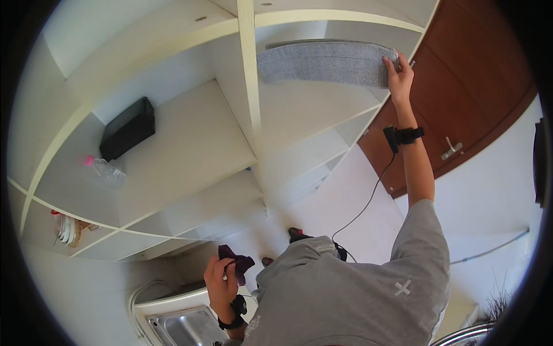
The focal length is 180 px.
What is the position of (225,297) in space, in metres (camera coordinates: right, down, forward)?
(-0.107, 0.271, 0.270)

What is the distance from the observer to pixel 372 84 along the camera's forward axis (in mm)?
360

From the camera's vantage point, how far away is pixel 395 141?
1.197 feet

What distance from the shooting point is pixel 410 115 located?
0.31m

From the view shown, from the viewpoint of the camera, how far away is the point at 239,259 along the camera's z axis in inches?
12.92

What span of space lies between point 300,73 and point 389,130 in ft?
0.96

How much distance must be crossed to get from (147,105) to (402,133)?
0.72 metres

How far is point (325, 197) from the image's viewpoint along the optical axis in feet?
4.89

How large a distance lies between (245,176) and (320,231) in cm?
104.5

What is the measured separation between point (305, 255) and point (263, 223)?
0.83 meters

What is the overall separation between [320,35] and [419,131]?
543 mm

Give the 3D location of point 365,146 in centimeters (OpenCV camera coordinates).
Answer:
(92.4, -18.5, 171.2)

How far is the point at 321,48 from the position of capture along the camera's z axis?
1.195ft

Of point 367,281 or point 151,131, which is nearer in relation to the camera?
point 367,281

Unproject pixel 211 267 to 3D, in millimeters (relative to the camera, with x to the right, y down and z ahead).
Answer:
(-131, 204, 285)

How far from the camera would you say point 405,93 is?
294 mm

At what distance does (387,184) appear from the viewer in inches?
60.82

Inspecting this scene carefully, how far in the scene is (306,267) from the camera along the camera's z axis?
38.9cm

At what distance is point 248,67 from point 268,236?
134.9 cm
